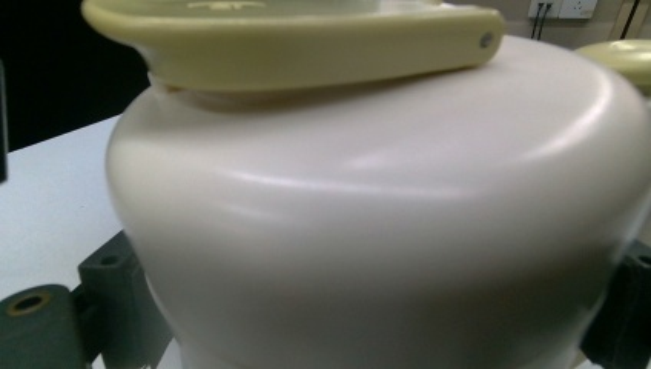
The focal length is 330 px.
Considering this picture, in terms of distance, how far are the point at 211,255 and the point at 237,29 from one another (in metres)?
0.041

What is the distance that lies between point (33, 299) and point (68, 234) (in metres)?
0.174

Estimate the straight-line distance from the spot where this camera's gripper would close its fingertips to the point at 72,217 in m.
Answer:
0.212

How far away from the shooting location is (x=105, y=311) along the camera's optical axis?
2.99 inches

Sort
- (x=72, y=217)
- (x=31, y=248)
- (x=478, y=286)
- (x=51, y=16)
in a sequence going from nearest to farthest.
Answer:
(x=478, y=286) → (x=31, y=248) → (x=72, y=217) → (x=51, y=16)

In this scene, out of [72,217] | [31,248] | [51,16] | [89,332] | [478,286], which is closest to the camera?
[478,286]

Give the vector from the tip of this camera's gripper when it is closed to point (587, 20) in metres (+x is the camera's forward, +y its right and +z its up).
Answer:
(0.920, 0.808, 0.514)

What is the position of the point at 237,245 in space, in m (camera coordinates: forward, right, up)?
(0.054, -0.014, -0.010)

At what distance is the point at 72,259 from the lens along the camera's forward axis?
19.0cm

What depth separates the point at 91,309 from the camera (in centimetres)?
7.4

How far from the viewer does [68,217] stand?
224 millimetres

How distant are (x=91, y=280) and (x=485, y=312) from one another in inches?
3.18

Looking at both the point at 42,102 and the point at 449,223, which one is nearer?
the point at 449,223

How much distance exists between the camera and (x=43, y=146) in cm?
32.8

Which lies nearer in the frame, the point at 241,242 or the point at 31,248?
the point at 241,242

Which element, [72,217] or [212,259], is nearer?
[212,259]

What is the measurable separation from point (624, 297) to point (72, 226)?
0.271m

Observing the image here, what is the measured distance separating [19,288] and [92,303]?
0.150m

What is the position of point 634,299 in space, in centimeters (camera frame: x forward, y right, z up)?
(7.4, 6.9, -2.6)

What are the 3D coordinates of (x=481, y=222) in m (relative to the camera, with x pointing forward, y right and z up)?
(0.051, 0.024, -0.006)

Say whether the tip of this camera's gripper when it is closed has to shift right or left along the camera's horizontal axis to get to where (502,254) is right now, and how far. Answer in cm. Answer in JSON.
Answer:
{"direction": "right", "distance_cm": 1.8}

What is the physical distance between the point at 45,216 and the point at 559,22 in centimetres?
137.5

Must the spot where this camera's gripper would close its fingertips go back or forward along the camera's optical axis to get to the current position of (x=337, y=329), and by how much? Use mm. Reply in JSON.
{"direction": "back", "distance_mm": 59}

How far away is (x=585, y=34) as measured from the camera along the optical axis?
3.452ft

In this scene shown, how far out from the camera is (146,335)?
0.081 m

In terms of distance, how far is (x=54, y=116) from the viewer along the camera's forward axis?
64.0 cm

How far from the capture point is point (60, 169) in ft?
0.931
